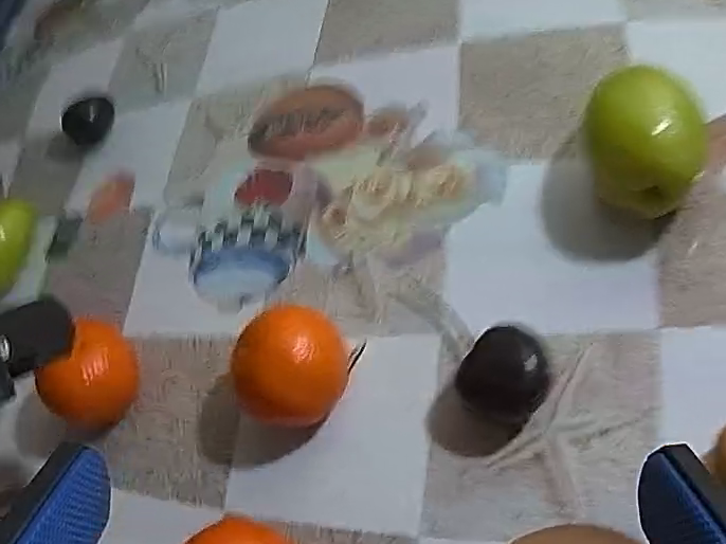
Is the dark plum or the green apple bigger in real life?
Answer:
The green apple
which direction does the dark plum need to be dragged to reach the green apple, right or left?
Answer:
Right
Which direction in the image, down or up, should the green apple be moved toward the dark plum?
Answer:
Down
